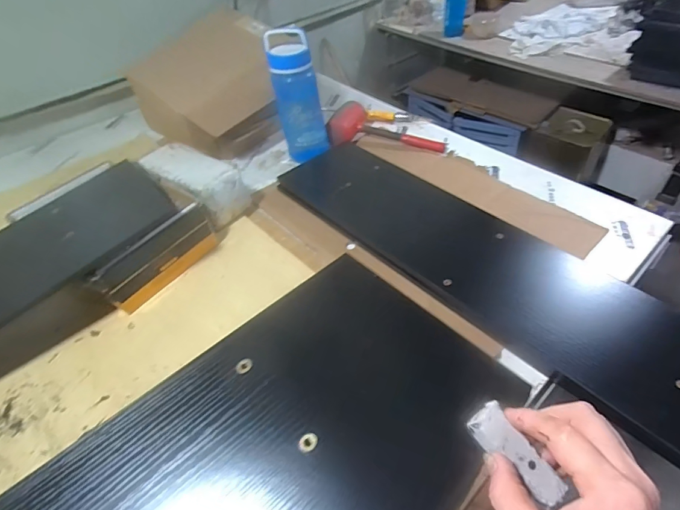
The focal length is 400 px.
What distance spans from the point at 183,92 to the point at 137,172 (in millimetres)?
292

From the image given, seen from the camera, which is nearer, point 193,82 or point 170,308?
point 170,308

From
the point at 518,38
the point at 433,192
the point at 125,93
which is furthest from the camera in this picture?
the point at 518,38

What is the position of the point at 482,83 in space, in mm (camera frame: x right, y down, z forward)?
(647, -774, 1745)

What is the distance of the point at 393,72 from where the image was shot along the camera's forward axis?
1900 mm

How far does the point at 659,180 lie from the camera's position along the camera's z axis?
153.8cm

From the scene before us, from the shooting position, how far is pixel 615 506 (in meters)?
0.182

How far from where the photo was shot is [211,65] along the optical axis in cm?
105.9

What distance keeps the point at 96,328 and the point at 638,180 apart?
1970 millimetres

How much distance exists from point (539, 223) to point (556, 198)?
98mm

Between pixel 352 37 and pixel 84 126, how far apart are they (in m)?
1.085

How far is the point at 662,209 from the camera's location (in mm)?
1497

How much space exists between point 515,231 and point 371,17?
4.642 feet

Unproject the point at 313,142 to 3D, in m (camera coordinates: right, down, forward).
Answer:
(-0.061, -0.275, 0.988)

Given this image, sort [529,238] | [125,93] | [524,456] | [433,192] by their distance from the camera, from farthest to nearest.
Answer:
[125,93] > [433,192] > [529,238] > [524,456]

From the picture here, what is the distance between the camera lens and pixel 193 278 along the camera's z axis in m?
0.759

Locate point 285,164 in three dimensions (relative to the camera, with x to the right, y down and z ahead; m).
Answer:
(-0.133, -0.229, 1.027)

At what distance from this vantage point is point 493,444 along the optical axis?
243 millimetres

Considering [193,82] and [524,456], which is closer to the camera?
[524,456]

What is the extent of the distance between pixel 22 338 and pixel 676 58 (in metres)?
1.657

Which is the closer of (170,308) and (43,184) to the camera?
(170,308)

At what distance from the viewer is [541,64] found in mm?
1365

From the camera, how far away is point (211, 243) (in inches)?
31.27
